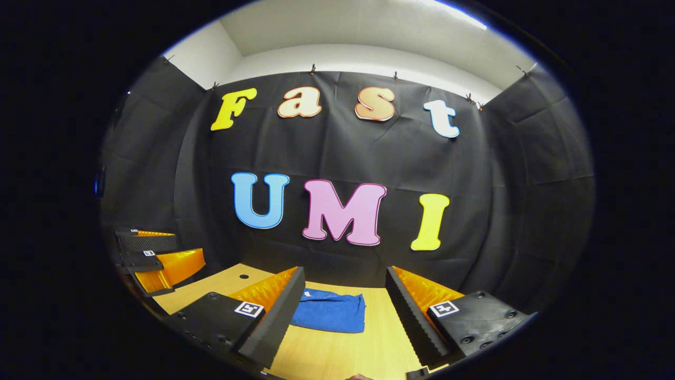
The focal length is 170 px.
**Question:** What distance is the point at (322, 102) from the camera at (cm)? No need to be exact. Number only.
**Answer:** 73

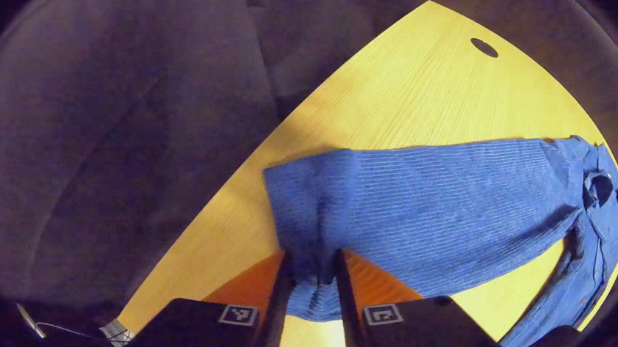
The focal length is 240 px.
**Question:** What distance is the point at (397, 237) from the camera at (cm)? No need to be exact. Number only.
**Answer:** 18

